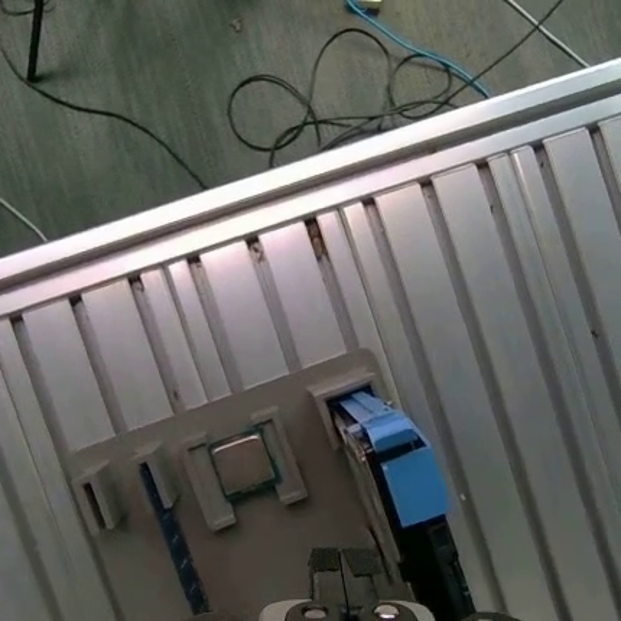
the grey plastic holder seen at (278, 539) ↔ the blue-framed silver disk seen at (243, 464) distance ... 57 millimeters.
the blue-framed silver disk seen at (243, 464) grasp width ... 35 millimeters.
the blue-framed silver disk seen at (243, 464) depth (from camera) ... 353 millimeters.
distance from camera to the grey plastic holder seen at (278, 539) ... 368 millimeters.
